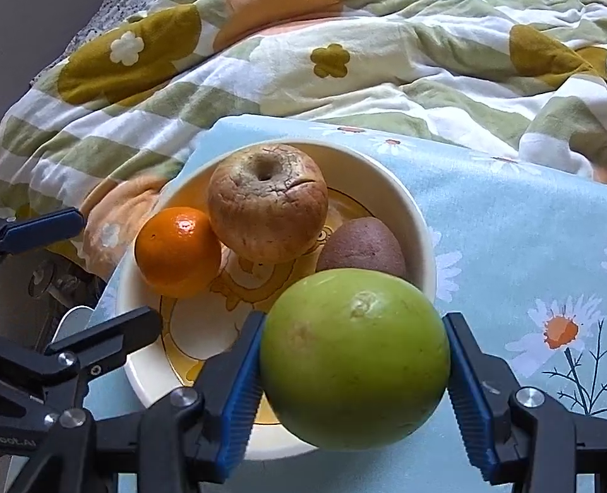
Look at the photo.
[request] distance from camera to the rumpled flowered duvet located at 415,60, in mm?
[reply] 551 mm
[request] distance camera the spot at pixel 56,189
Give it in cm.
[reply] 65.2 cm
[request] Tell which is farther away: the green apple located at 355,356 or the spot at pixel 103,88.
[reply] The spot at pixel 103,88
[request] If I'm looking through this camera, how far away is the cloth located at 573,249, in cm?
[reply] 19.9 cm
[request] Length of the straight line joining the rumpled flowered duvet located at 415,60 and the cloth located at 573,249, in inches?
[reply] 18.3 in
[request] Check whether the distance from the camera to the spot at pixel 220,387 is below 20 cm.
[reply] Yep
